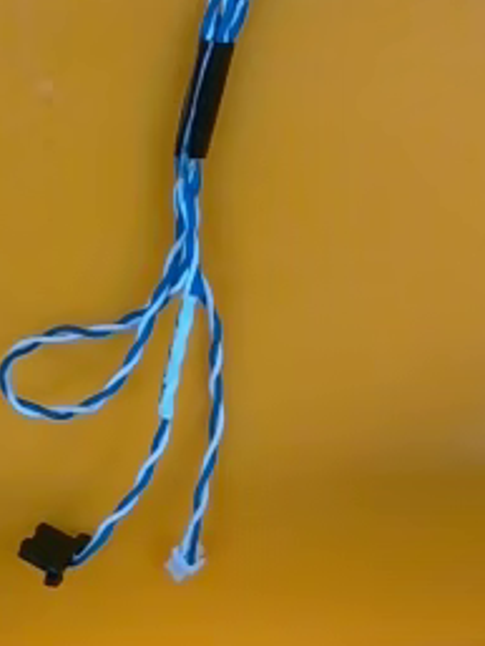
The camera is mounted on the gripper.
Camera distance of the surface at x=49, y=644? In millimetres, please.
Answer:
202 mm.
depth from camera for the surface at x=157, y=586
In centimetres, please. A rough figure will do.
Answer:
Close to 20 cm.
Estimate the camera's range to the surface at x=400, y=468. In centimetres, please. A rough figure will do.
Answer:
About 19 cm from the camera.
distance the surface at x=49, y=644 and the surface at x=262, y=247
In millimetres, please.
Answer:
About 94 mm.
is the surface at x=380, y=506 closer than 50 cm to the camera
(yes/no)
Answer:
Yes
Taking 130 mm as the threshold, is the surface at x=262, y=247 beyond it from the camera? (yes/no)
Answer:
Yes
